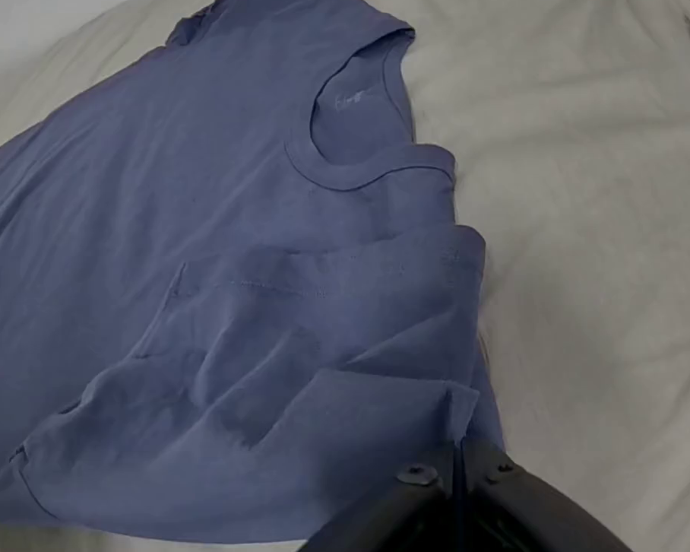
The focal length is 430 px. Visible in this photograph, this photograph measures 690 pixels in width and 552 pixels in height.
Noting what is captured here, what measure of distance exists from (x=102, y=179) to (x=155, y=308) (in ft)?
0.532

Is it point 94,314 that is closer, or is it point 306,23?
point 94,314

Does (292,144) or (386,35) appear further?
(386,35)

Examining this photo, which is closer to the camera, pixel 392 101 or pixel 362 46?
pixel 392 101

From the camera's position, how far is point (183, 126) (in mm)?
344

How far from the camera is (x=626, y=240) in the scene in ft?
0.602

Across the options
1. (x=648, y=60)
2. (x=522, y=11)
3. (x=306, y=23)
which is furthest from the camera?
(x=306, y=23)

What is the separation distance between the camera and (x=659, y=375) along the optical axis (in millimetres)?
148

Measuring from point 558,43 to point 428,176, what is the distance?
0.567ft

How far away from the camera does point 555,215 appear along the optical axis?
0.668 feet

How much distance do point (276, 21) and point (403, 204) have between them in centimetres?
29.7

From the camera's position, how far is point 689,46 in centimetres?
23.8

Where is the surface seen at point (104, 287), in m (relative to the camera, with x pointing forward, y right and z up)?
(0.277, -0.168, -0.009)

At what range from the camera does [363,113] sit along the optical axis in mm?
281

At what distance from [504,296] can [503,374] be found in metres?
0.038

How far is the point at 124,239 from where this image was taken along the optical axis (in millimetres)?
294

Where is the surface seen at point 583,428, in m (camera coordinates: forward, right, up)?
(0.151, 0.094, -0.065)

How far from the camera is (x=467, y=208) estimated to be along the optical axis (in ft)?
0.729

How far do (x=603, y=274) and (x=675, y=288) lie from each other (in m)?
0.037

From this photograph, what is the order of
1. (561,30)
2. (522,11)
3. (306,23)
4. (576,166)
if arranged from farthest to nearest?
(306,23)
(522,11)
(561,30)
(576,166)

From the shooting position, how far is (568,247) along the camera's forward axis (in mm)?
192

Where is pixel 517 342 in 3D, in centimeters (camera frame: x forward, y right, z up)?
(17.8, 7.5, -3.0)

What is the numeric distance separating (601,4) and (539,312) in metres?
0.312
